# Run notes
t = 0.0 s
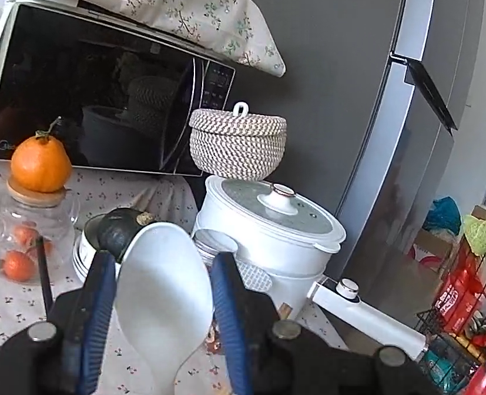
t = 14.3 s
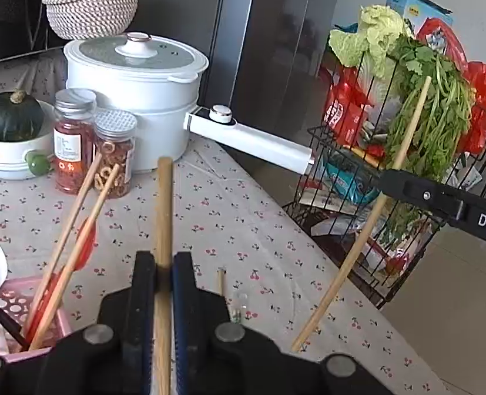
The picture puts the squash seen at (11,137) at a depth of 17.3 inches.
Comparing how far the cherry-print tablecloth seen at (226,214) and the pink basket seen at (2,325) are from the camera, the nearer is the pink basket.
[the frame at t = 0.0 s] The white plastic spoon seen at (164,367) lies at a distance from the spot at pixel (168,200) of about 26.8 inches.
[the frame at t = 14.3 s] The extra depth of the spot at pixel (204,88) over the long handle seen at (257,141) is 9.6 inches.
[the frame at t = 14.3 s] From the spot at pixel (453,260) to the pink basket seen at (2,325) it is 81.6 inches.
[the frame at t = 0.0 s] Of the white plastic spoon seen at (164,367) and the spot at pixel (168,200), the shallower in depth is the white plastic spoon seen at (164,367).
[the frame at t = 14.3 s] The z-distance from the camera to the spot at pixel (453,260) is 69.1 inches.
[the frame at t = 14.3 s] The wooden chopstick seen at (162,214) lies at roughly 5.1 inches from the camera.
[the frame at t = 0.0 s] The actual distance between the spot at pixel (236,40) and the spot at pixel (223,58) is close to 1.9 inches.
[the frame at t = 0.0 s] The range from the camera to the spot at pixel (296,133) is 32.6 inches.
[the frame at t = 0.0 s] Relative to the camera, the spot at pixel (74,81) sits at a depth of 19.2 inches.
